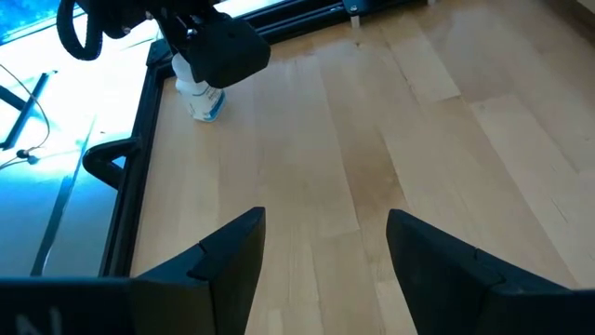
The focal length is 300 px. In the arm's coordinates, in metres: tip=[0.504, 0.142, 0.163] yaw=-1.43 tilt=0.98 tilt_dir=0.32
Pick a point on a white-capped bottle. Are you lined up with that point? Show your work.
White-capped bottle: pixel (203, 98)
Where the gripper would land if lowered vertically: (368, 308)
Gap right in the image ≈ -0.162 m
Gap up in the image ≈ 0.236 m
Image right, in the arm's axes = (cos(yaw), sin(yaw)) = (cos(-1.43), sin(-1.43)) = (0.140, -0.990)
Image up, in the arm's axes = (-sin(yaw), cos(yaw)) = (0.990, 0.140)
Move = gap right · image right + gap up · image up = -0.162 · (0.140, -0.990) + 0.236 · (0.990, 0.140) = (0.211, 0.193) m
Target = tip + move = (0.504, 0.142) + (0.211, 0.193) = (0.715, 0.335) m
Length of the move = √(0.211² + 0.193²) = 0.286 m
Lined up (within 0.02 m)? 0.286 ≥ 0.02, so no
